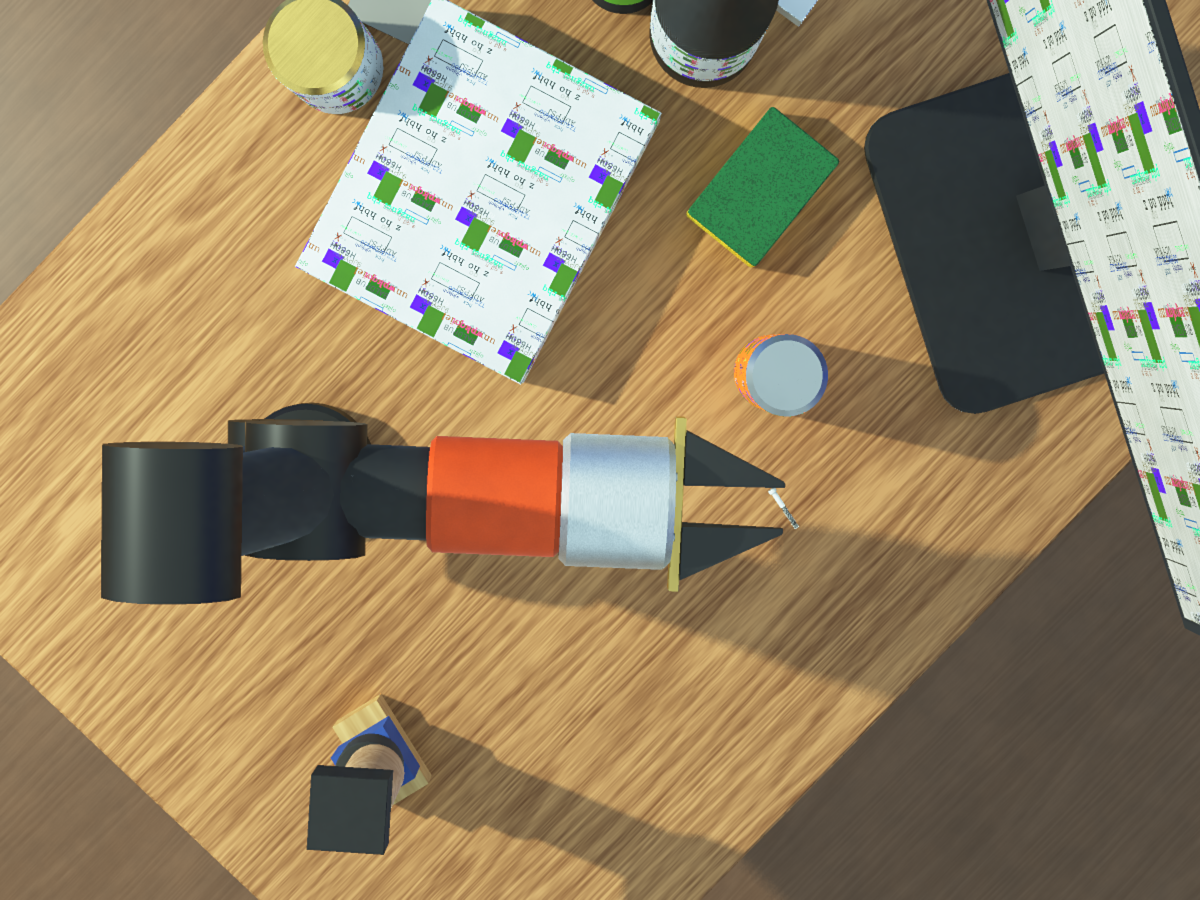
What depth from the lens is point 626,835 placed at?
1.51m

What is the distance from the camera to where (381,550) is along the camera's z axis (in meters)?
1.50

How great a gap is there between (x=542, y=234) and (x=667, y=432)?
17.3 cm

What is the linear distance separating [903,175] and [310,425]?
20.36 inches

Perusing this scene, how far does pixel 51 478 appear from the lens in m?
1.50

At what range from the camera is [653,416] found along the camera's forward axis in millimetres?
1494

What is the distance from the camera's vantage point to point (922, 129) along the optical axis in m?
1.47

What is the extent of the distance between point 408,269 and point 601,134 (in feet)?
0.52

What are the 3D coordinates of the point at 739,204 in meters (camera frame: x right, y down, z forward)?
(0.096, -0.168, 1.451)

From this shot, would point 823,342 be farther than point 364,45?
Yes

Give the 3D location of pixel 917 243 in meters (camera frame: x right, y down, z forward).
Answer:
(0.222, -0.144, 1.477)

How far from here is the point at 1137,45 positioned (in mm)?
1040

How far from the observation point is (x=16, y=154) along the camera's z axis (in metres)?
2.17

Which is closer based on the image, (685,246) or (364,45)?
(364,45)

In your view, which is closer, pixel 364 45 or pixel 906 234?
pixel 364 45

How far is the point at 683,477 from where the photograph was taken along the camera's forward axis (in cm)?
119.2

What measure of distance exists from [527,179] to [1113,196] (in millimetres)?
417
